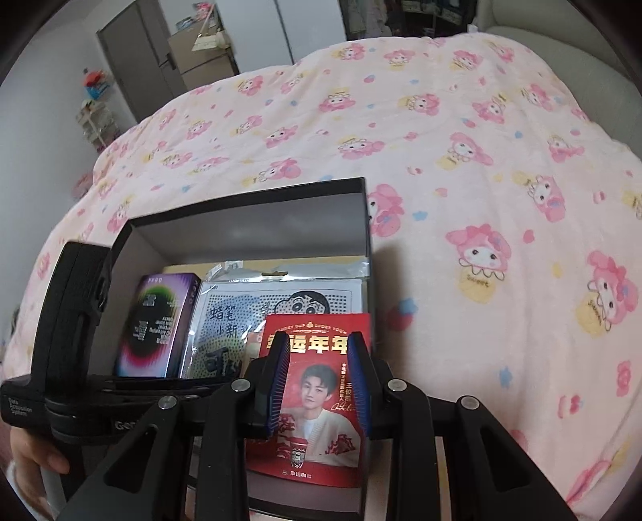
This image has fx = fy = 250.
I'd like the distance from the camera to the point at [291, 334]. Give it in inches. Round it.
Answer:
8 inches
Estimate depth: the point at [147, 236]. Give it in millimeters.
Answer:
266 millimeters
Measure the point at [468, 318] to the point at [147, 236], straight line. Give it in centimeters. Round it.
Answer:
37 centimeters
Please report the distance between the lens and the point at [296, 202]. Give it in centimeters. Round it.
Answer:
21 centimeters
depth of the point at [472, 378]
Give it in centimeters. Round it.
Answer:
16 centimeters
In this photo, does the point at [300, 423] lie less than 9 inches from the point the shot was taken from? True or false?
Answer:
true
